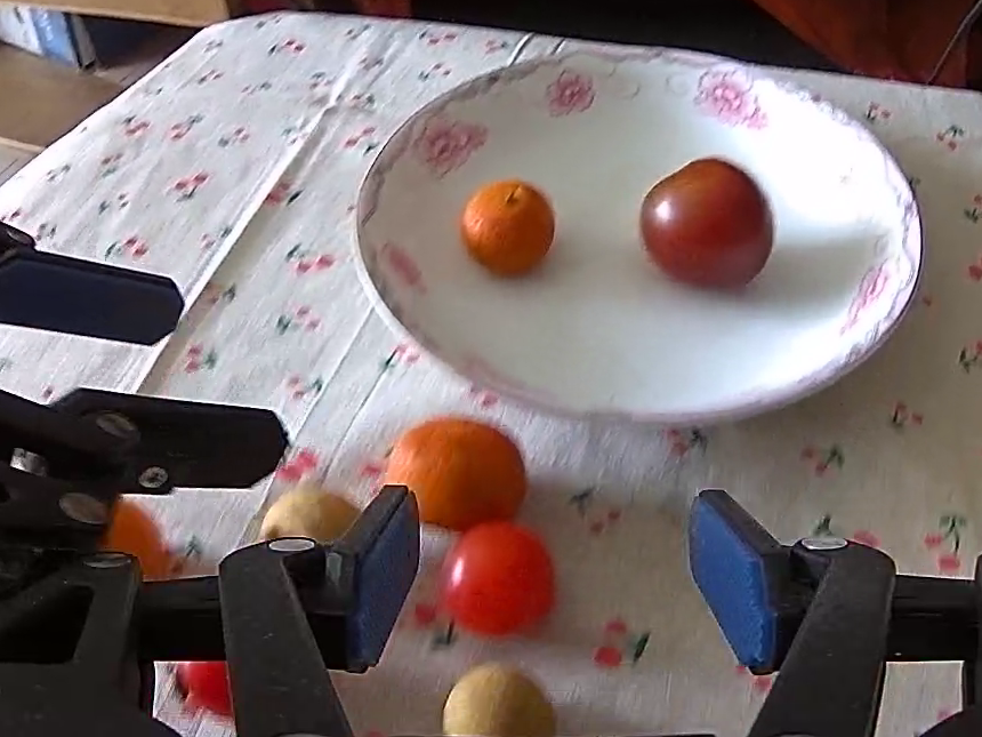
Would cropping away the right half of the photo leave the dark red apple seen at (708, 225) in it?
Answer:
no
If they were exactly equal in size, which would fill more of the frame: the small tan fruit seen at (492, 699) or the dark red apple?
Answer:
the small tan fruit
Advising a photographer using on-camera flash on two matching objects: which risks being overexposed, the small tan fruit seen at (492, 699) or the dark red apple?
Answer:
the small tan fruit
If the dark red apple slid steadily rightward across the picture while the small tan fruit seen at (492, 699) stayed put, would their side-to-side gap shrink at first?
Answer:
no
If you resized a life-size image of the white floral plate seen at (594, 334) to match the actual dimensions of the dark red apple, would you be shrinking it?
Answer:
yes
